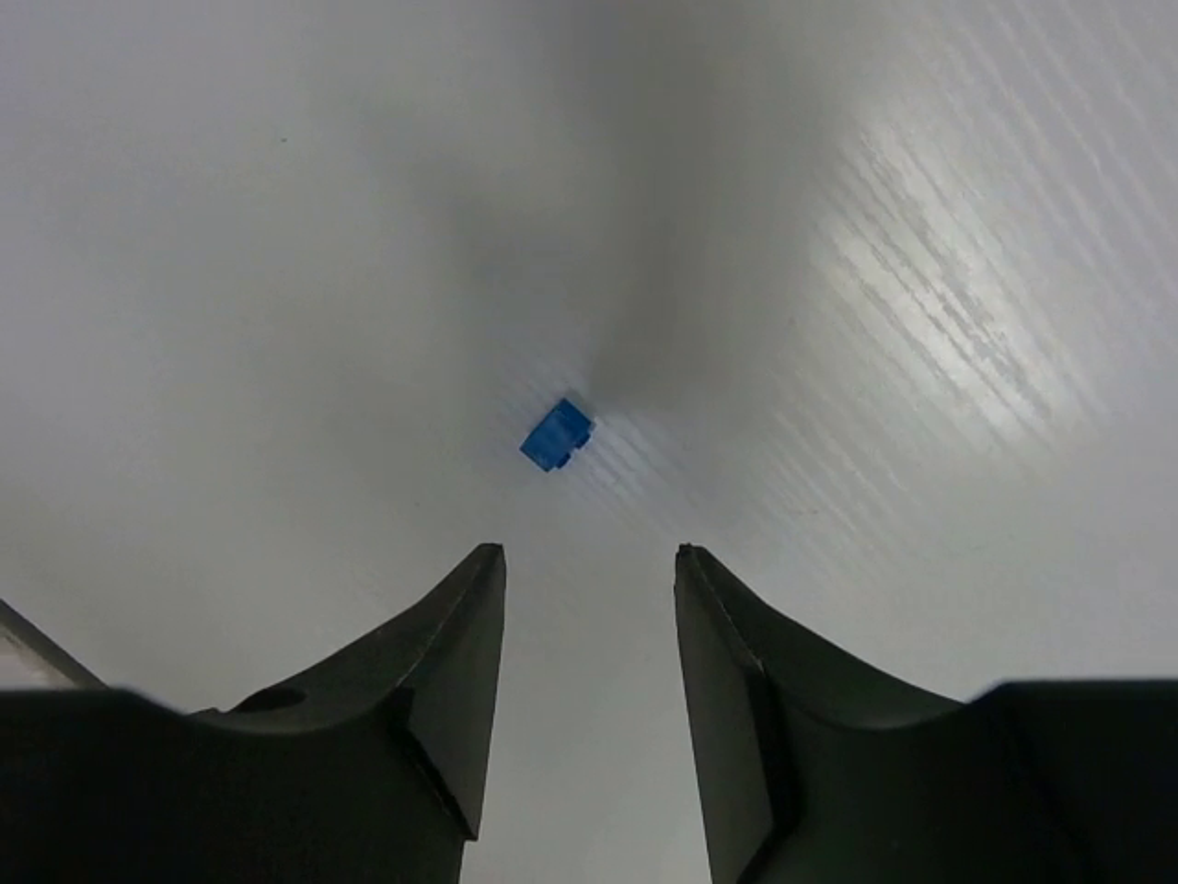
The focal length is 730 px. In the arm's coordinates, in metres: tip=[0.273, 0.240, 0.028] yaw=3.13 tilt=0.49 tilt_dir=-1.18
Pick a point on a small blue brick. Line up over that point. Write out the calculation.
Small blue brick: at (565, 428)
Spot straight below the gripper: (624, 468)
Offset right in the image ≈ -0.015 m
Offset up in the image ≈ 0.012 m
Image right, in the arm's axes = (cos(yaw), sin(yaw)) = (cos(3.13), sin(3.13)) = (-1.000, 0.012)
Image up, in the arm's axes = (-sin(yaw), cos(yaw)) = (-0.012, -1.000)
Move = offset right × image right + offset up × image up = -0.015 × (-1.000, 0.012) + 0.012 × (-0.012, -1.000) = (0.015, -0.012) m
Target = tip + move = (0.273, 0.240) + (0.015, -0.012) = (0.288, 0.228) m
Length of the move = √(0.015² + (-0.012)²) = 0.019 m
Already lined up (within 0.02 m)? 0.019 < 0.02, so yes
